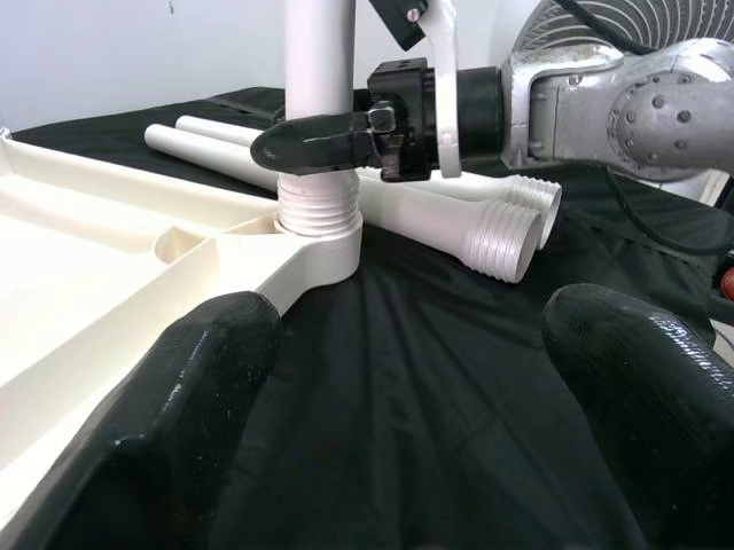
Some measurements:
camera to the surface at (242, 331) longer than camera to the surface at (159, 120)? no
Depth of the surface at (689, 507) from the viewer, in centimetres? ~6.1 centimeters
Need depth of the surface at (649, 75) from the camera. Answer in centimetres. ~19.6 centimeters
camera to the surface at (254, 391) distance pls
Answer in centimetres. ~8.7 centimeters
